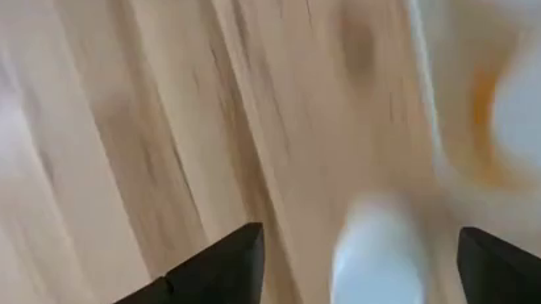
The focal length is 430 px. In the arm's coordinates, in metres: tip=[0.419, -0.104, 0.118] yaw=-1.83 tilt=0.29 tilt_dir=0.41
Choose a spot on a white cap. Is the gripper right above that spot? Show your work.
White cap: pixel (377, 303)
Going straight down, the gripper lands at: (390, 185)
Error right in the picture: about -0.001 m
Error up in the picture: about -0.034 m
Picture right, in the arm's axes = (cos(yaw), sin(yaw)) = (cos(-1.83), sin(-1.83)) = (-0.256, -0.967)
Picture up, in the arm's axes = (-sin(yaw), cos(yaw)) = (0.967, -0.256)
Move = error right * picture right + error up * picture up = -0.001 * (-0.256, -0.967) + (-0.034) * (0.967, -0.256) = (-0.033, 0.010) m
Goal = tip + move = (0.419, -0.104) + (-0.033, 0.010) = (0.386, -0.094) m
Length of the move = sqrt((-0.033)^2 + 0.010^2) = 0.034 m
Lined up (within 0.02 m)? 0.034 >= 0.02, so no
